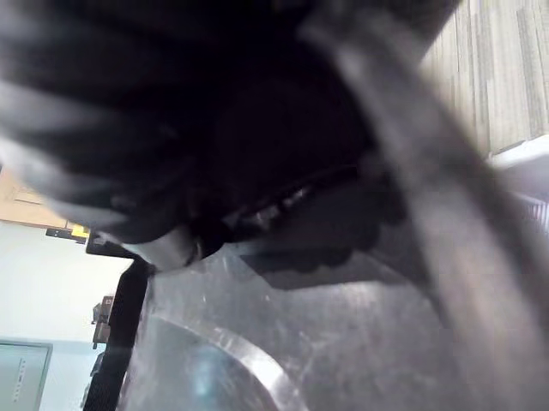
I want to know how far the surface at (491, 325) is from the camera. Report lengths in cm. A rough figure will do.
About 9 cm
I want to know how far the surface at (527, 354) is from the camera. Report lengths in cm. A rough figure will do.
About 9 cm
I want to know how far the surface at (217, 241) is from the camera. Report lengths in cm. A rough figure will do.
About 11 cm
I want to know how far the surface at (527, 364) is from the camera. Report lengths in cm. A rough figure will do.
About 9 cm
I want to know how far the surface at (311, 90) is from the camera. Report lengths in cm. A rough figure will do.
About 6 cm
